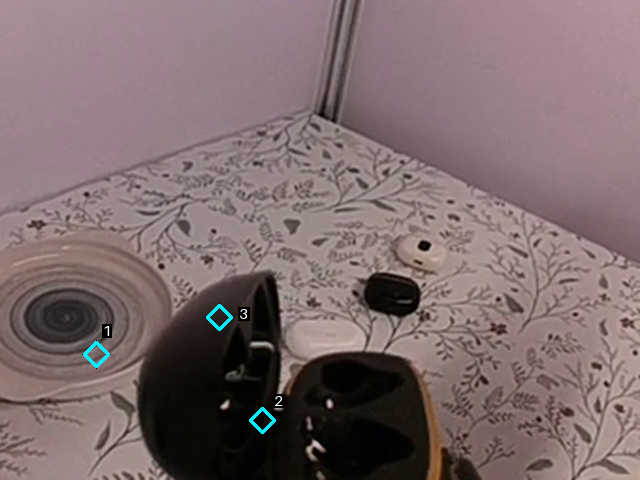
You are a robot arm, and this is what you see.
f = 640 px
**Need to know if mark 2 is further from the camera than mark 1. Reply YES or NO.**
NO

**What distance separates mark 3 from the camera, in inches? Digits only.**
3.6

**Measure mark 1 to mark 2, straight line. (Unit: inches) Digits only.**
16.9

